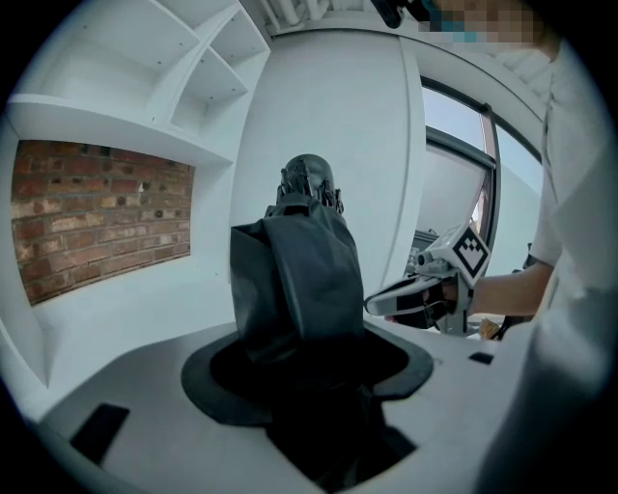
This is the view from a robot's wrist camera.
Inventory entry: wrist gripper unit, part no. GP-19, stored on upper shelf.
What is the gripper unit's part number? The part number is GP-19.
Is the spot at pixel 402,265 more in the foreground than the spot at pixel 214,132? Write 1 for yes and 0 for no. 0
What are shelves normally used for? They are used for storing or displaying things.
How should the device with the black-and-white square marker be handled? Hold it by its grip and keep the marker clean and uncovered.
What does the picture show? A fisheye view of a white room with a black leather-like object standing on a table, empty white shelves and brickwork on the left, and a person in white holding a device with a square black-and-white marker on the right.
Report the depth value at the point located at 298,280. 2.6 in
